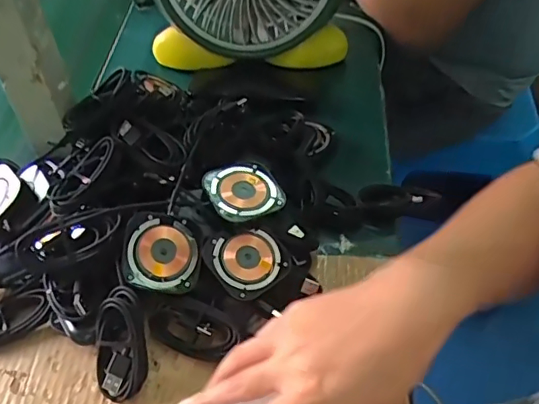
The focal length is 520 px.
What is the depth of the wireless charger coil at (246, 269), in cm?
42.1
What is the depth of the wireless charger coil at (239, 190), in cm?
43.8
